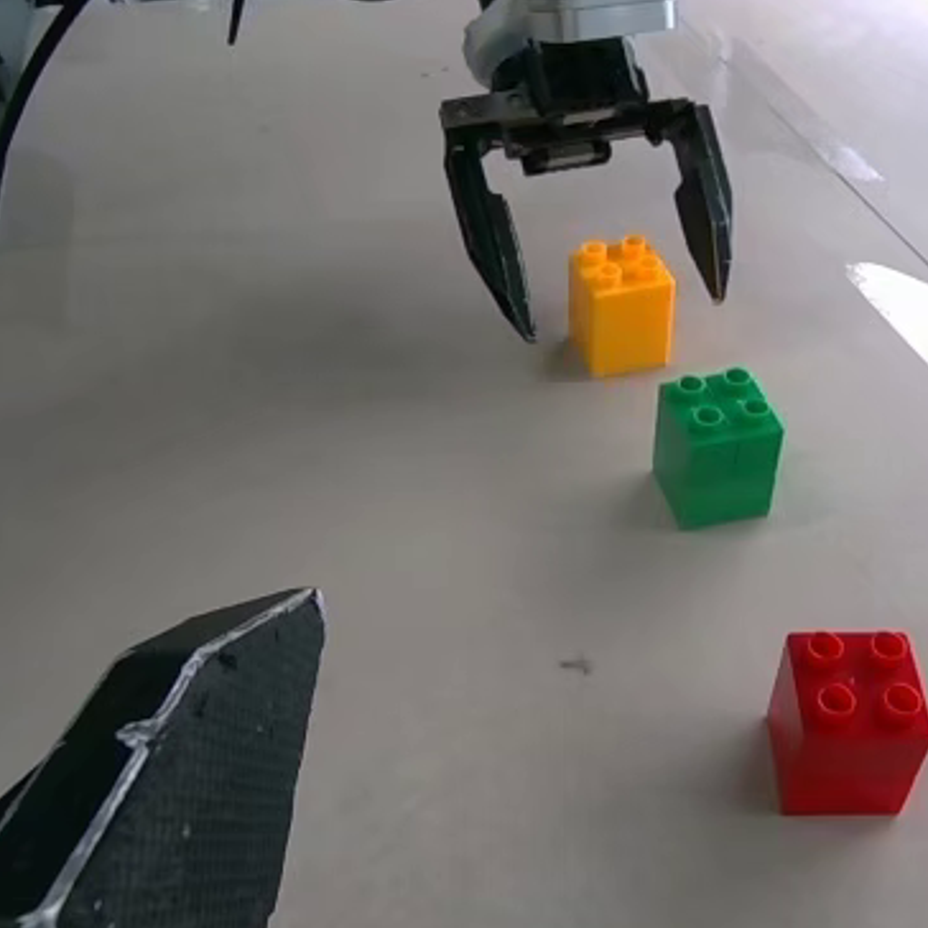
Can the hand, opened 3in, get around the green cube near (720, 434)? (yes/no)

yes

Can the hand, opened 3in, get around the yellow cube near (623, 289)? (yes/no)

yes

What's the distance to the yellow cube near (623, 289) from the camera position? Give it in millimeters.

352mm

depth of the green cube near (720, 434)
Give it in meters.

0.300m

